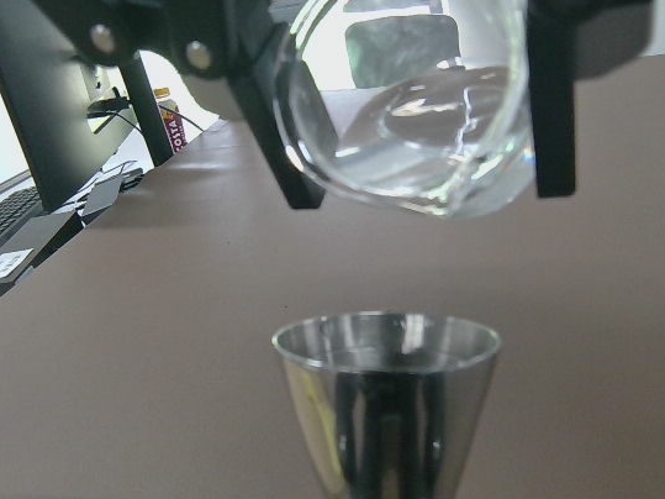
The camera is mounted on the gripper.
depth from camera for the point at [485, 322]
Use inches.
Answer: Approximately 17.7 inches.
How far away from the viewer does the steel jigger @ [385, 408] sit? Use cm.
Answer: Approximately 10.3 centimeters.
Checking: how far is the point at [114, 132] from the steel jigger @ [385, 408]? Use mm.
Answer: Approximately 1013 millimeters.
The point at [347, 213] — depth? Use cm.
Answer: Approximately 67.6 centimeters.
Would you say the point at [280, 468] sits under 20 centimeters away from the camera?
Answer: No.
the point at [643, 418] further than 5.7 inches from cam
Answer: Yes.
